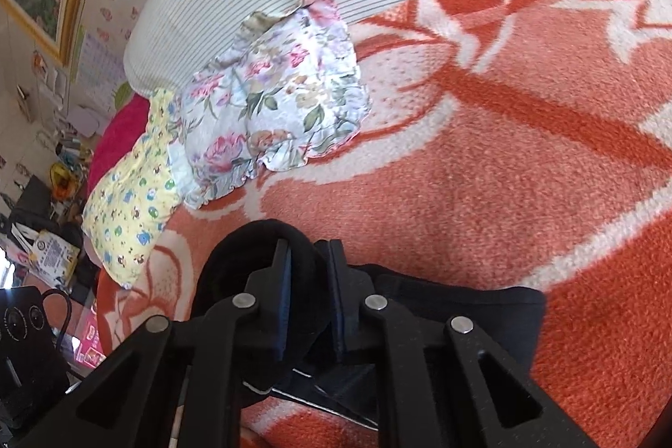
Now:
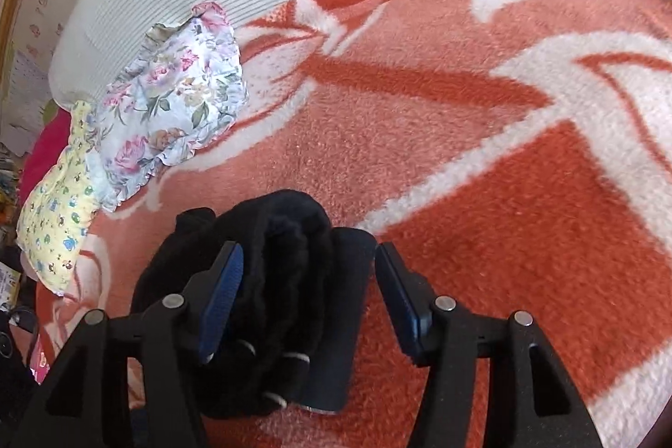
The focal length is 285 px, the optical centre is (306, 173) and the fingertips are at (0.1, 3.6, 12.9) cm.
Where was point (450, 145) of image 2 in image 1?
[611, 204]
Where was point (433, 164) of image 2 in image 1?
[597, 223]
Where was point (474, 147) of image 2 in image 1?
[630, 210]
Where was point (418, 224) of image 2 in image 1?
[580, 285]
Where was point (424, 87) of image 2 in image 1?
[583, 131]
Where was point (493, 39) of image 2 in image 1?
[638, 86]
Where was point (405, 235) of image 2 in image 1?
[569, 296]
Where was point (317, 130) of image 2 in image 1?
[471, 160]
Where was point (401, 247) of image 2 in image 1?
[564, 308]
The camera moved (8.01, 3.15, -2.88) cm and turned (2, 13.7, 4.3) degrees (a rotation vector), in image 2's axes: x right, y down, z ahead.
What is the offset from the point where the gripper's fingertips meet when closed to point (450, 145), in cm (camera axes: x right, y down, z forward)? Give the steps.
In image 1: (611, 204)
Lens distortion: too large to triangulate
Estimated depth ≈ 18.3 cm
Right of the camera ≈ 10.2 cm
Down from the camera ≈ -2.0 cm
Offset = (right, down, depth) − fingertips = (10.2, -2.0, 18.3) − (0.1, 3.6, 12.9) = (10.1, -5.6, 5.4) cm
If I closed now, would that point be between the fingertips? no
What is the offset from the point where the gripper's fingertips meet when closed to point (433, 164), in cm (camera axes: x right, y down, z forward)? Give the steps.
In image 1: (597, 223)
Lens distortion: too large to triangulate
Estimated depth ≈ 18.5 cm
Right of the camera ≈ 8.9 cm
Down from the camera ≈ -0.6 cm
Offset = (right, down, depth) − fingertips = (8.9, -0.6, 18.5) − (0.1, 3.6, 12.9) = (8.8, -4.2, 5.6) cm
If I closed now, would that point be between the fingertips? no
